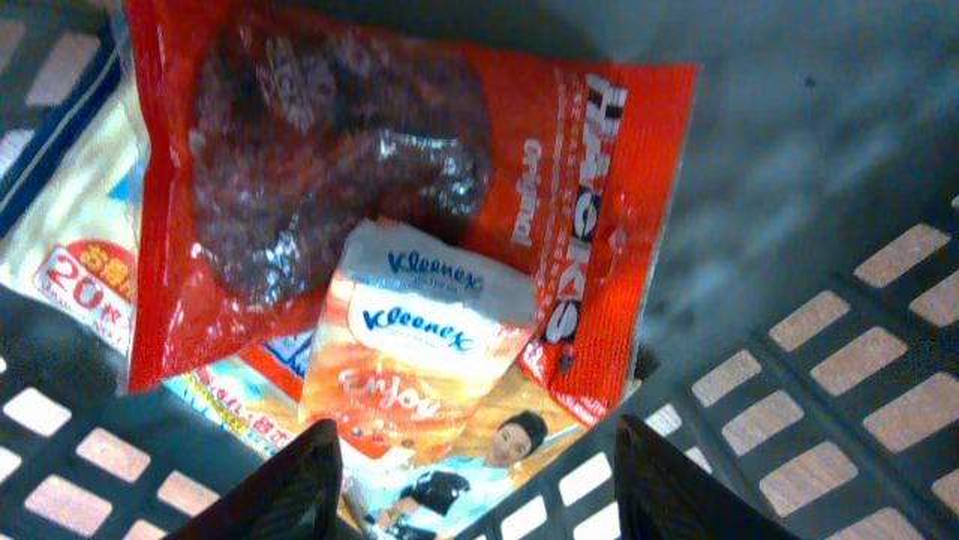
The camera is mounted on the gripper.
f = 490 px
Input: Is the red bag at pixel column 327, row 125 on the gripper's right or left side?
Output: left
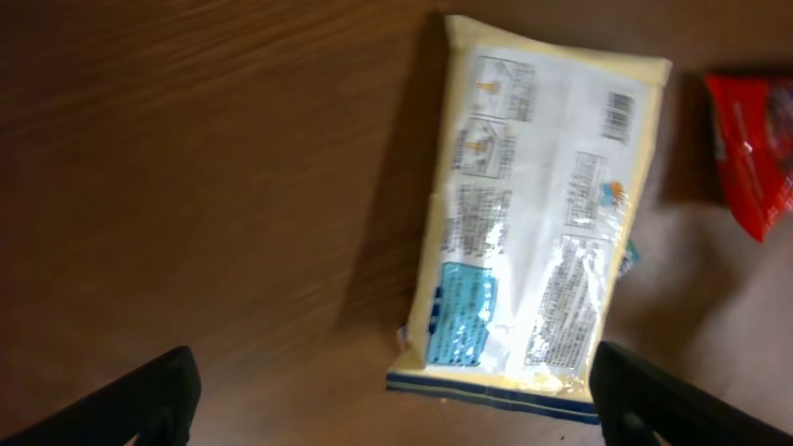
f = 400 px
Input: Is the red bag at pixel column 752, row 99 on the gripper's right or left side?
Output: right
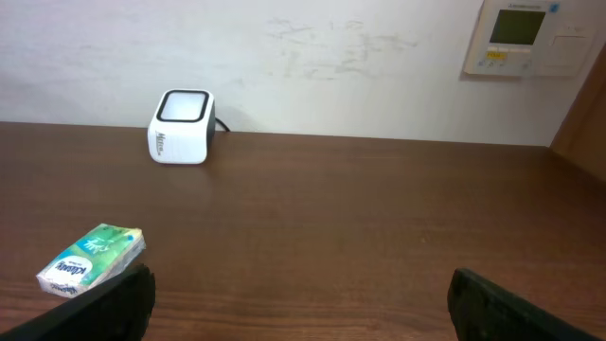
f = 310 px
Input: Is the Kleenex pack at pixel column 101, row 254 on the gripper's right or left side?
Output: left
